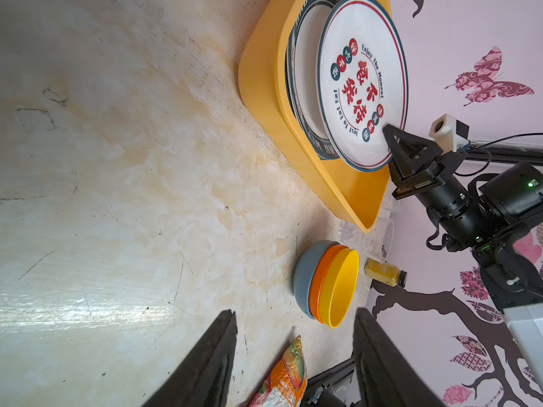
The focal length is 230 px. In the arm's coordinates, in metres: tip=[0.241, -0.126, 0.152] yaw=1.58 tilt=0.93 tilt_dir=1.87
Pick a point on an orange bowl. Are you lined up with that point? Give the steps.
Orange bowl: pixel (326, 260)
Spot straight below the gripper: (144, 236)
Offset right in the image ≈ 0.202 m
Offset up in the image ≈ -0.089 m
Image right, in the arm's axes = (cos(yaw), sin(yaw)) = (cos(1.58), sin(1.58)) = (-0.009, 1.000)
Image up, in the arm's axes = (-sin(yaw), cos(yaw)) = (-1.000, -0.009)
Move = offset right · image right + offset up · image up = 0.202 · (-0.009, 1.000) + (-0.089) · (-1.000, -0.009) = (0.087, 0.203) m
New position = tip + move = (0.241, -0.126) + (0.087, 0.203) = (0.328, 0.077) m
Length of the move = √(0.087² + 0.203²) = 0.221 m
Lined up (within 0.02 m)? 0.221 ≥ 0.02, so no
